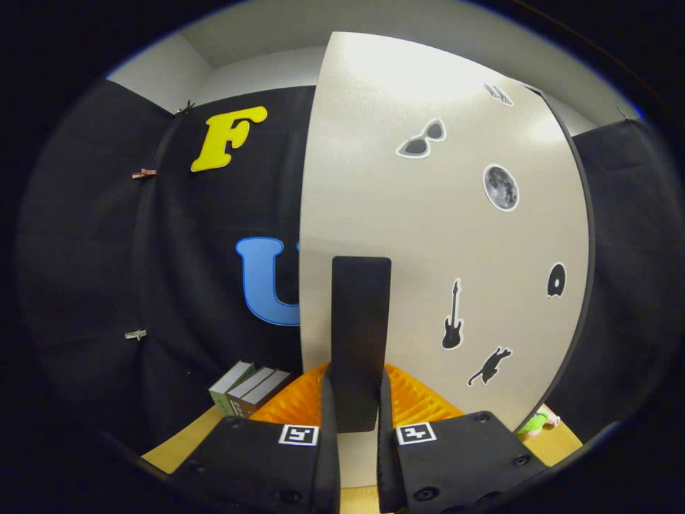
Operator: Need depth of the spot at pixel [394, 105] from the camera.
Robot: 13.2 cm
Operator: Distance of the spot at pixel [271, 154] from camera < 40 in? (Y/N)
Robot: Y
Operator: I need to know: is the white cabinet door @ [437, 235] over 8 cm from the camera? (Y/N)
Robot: Y
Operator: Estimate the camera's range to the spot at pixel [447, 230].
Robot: 13.6 cm
